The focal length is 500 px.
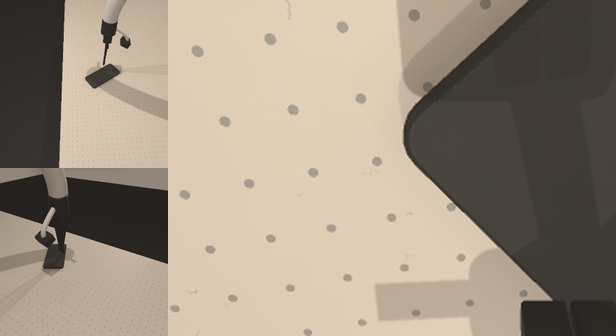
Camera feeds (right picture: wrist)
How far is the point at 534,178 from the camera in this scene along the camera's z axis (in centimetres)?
12.4

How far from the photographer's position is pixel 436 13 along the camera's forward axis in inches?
4.72

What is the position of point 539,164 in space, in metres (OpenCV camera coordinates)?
(0.037, -0.001, 0.123)

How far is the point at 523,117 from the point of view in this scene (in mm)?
119

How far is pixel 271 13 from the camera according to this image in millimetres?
123

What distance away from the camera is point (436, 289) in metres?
0.148

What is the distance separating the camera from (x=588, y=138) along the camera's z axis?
11.9 centimetres

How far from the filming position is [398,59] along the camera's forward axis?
4.90 inches

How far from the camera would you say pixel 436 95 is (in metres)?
0.119

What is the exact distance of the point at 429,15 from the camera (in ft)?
0.394
